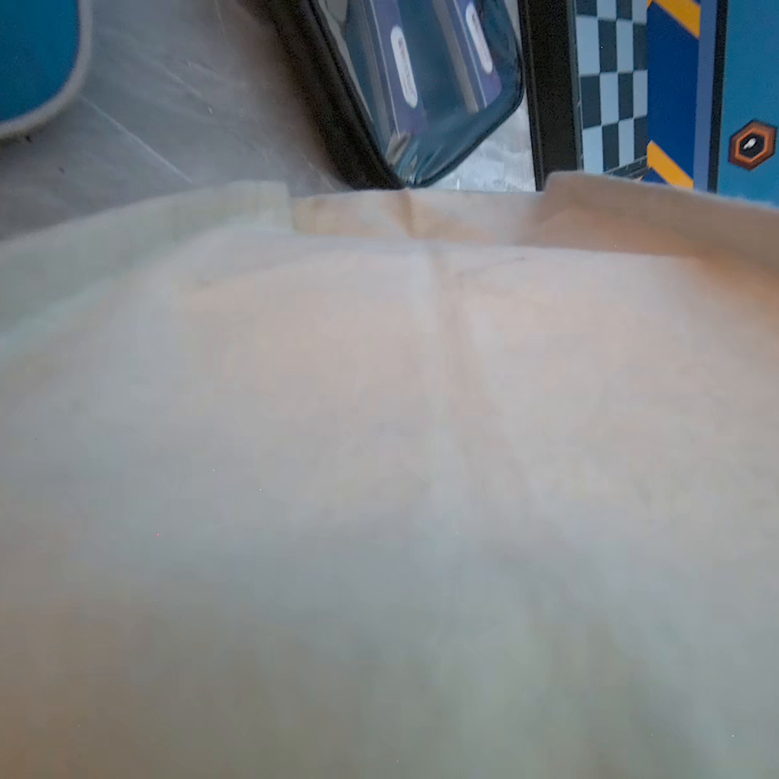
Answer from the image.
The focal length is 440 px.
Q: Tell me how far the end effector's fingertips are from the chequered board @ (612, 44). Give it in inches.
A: 17.6 in
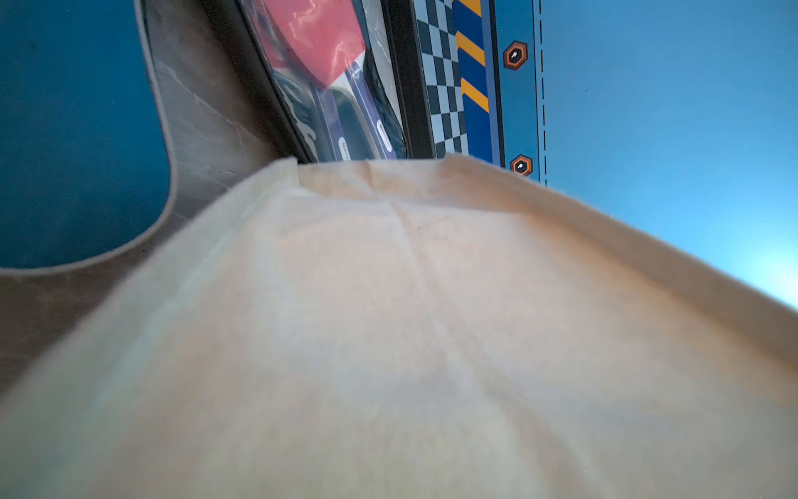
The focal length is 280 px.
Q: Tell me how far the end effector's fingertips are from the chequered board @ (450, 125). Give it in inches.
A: 16.8 in
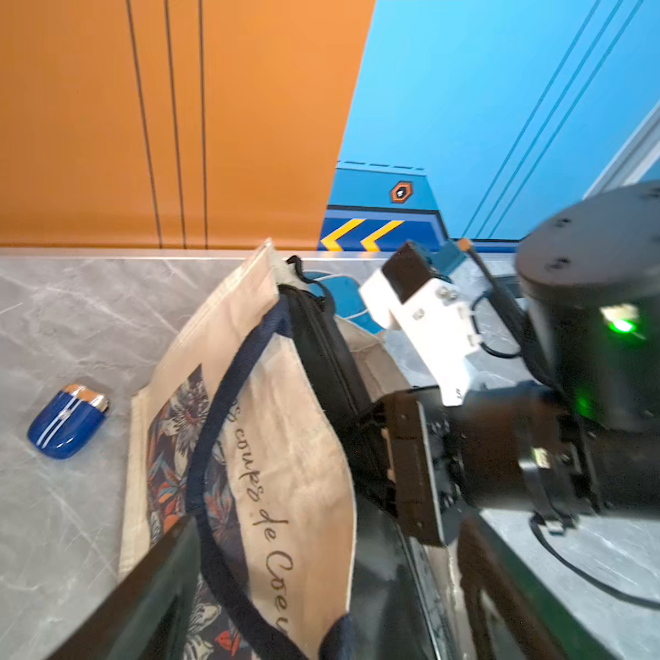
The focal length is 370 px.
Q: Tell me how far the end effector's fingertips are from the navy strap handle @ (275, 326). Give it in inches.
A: 5.9 in
